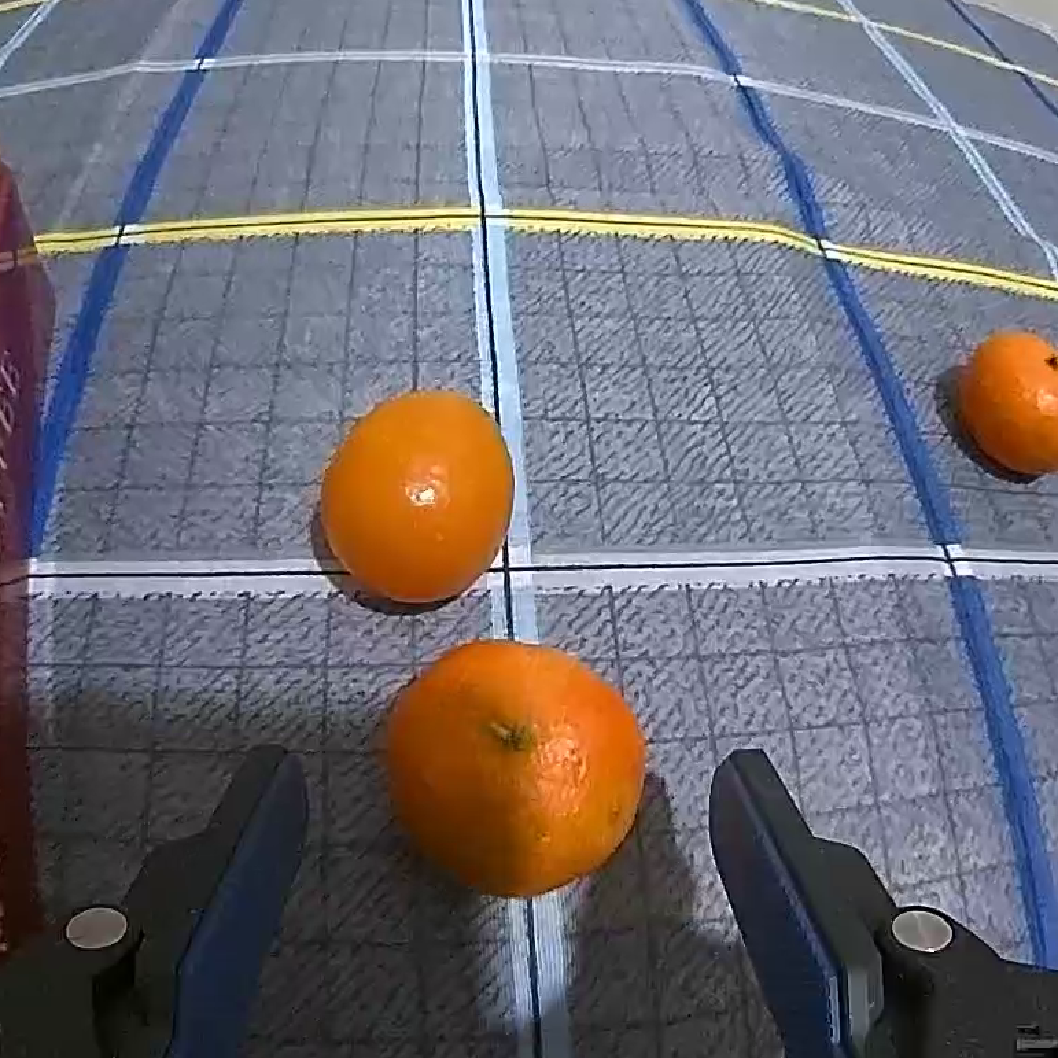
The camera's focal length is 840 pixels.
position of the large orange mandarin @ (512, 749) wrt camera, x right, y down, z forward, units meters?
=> (0.001, 0.029, 0.116)
